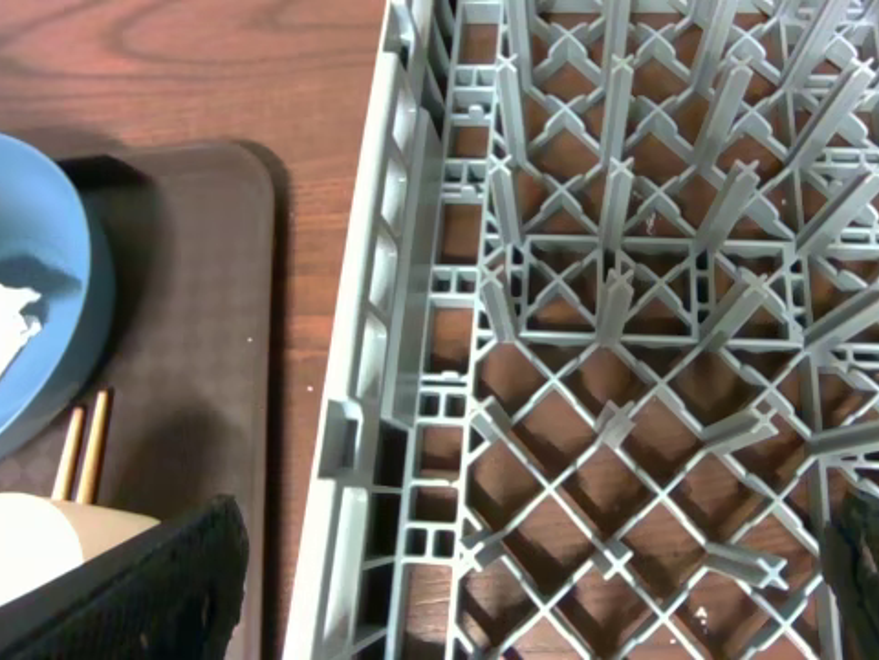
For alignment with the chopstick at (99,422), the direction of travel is left.
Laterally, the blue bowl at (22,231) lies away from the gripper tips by 30 cm to the left.
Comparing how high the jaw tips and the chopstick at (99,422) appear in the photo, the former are lower.
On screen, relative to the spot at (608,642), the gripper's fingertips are higher.
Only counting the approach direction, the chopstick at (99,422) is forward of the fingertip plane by 20 cm.
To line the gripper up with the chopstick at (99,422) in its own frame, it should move 23 cm to the left and 11 cm down.
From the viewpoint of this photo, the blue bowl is 35 cm away.
